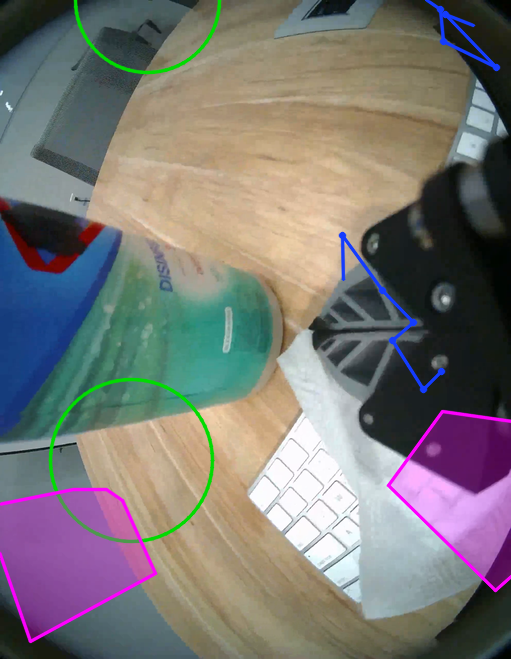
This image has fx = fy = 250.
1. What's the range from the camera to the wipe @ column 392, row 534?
0.117 metres.
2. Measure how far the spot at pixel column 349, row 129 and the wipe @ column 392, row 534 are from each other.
0.258 metres.
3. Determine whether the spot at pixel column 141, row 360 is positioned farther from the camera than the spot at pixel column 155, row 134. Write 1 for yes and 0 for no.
0
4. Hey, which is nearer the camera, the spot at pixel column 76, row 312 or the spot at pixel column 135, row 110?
The spot at pixel column 76, row 312.
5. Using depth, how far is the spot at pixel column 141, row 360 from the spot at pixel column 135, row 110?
0.613 metres.
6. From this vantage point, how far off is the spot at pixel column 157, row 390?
0.110 metres.
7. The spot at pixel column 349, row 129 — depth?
0.152 metres.
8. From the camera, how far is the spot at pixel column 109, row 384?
0.092 metres.
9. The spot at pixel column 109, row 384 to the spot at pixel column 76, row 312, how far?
0.030 metres.
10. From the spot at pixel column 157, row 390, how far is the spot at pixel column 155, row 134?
0.430 metres.
